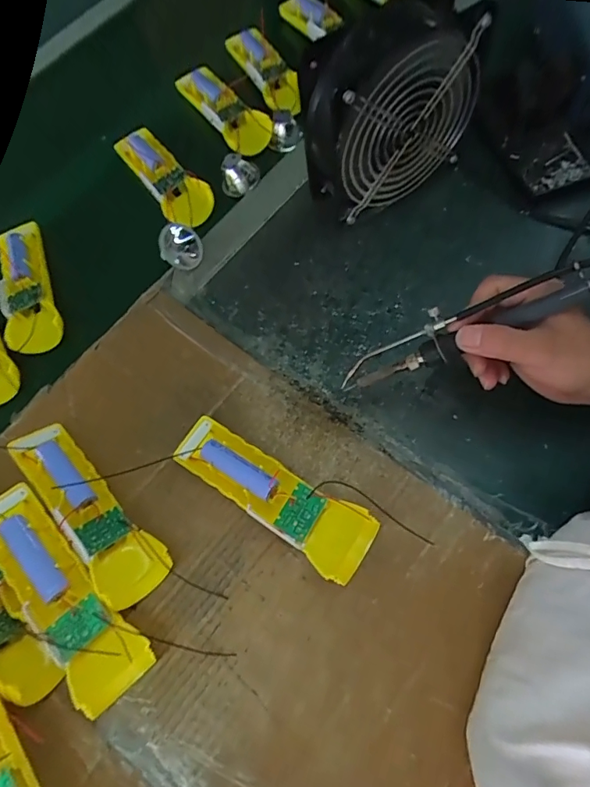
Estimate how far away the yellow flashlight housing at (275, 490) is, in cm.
34.0
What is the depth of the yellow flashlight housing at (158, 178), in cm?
47.2
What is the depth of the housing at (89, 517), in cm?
34.4
